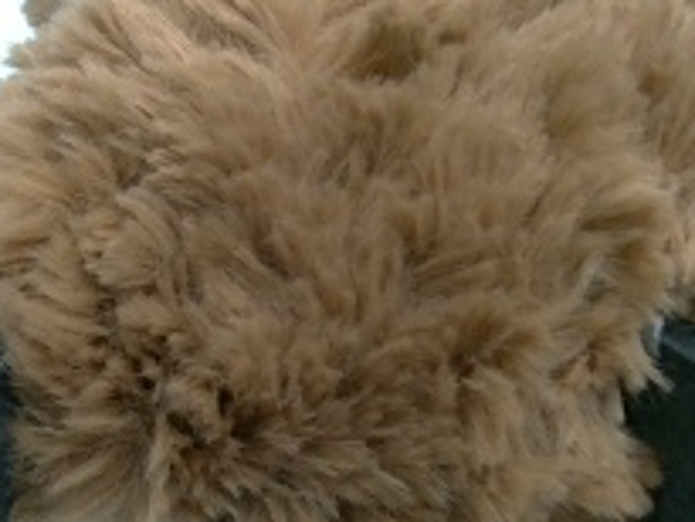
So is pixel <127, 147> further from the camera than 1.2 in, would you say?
Yes.
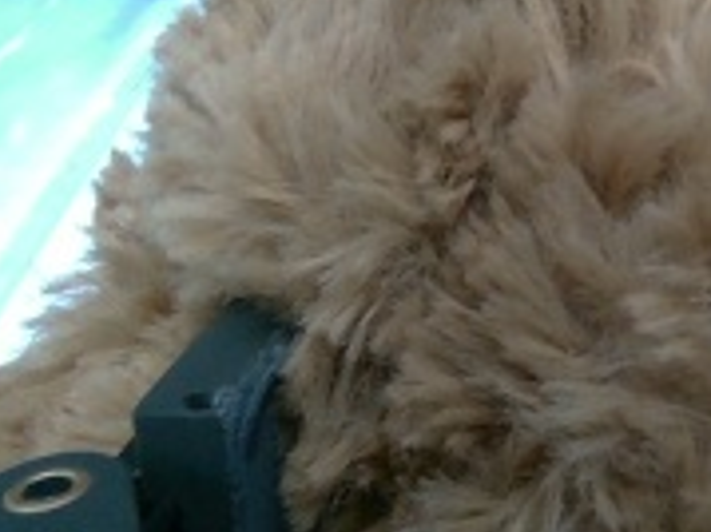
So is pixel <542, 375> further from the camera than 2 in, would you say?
Yes.
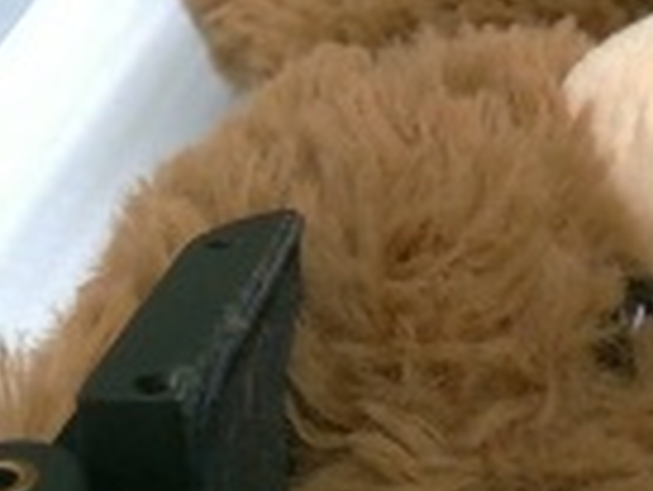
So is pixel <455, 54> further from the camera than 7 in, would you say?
No.
